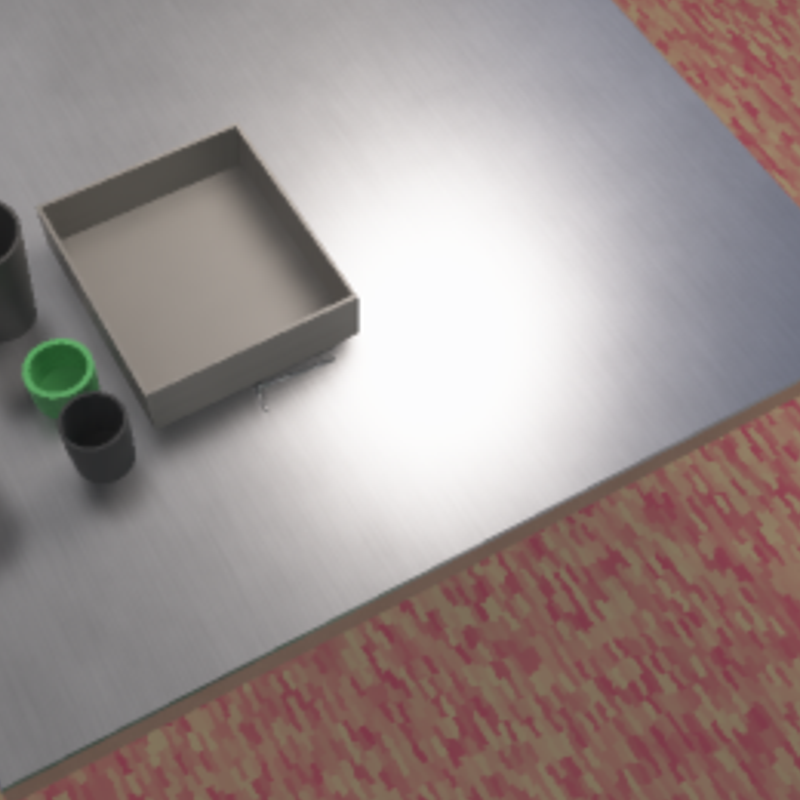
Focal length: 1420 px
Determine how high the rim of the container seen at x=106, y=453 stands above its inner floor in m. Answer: 0.047 metres.
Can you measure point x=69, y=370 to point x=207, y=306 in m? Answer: 0.116 metres.
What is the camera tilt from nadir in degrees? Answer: 32 deg.
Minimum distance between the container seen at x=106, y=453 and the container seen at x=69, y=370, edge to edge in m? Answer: 0.016 metres.
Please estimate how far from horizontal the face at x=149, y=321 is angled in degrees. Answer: 0 deg.
